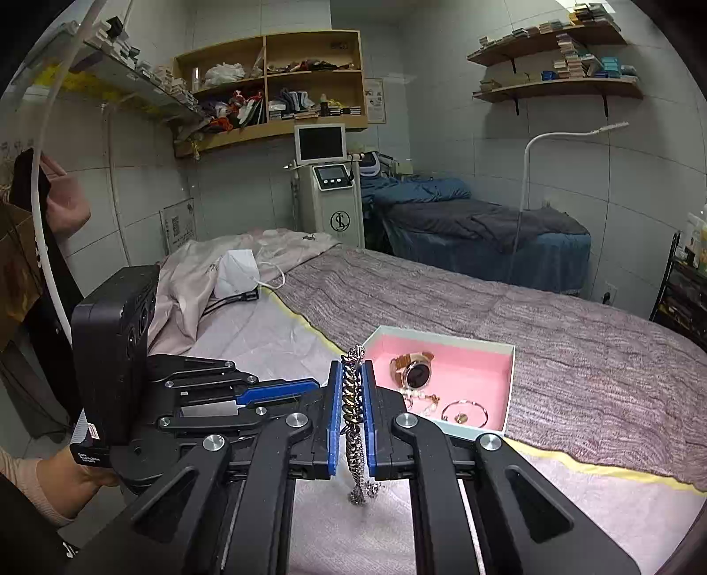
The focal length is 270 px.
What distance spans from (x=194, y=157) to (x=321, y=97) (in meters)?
1.015

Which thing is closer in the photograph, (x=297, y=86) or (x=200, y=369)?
(x=200, y=369)

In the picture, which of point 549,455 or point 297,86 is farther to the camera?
point 297,86

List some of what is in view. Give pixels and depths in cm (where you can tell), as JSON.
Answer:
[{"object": "floor lamp", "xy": [526, 186]}, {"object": "white mask", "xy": [237, 274], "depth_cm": 56.2}, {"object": "necklace", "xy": [354, 412]}, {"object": "screen", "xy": [333, 173], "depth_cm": 160.1}]

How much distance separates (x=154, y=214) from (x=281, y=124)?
1025 millimetres

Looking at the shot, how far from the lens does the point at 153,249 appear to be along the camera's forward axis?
1.151 m

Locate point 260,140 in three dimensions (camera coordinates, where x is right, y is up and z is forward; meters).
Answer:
(-0.678, 1.147, 1.650)

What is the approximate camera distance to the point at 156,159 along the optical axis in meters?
1.153

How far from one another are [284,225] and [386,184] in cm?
86.7

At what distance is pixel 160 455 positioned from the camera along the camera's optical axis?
0.090m

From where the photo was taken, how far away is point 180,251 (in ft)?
2.470

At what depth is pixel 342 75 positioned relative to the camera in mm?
1476

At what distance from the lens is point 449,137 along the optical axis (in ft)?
6.543

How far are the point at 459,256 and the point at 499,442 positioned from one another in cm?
118.5

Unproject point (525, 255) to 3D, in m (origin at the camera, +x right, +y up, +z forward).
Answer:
(0.647, 0.161, 0.866)

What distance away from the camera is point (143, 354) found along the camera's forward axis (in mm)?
121

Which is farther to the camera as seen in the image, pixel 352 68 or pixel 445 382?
pixel 352 68

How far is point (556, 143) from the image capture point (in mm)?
1019
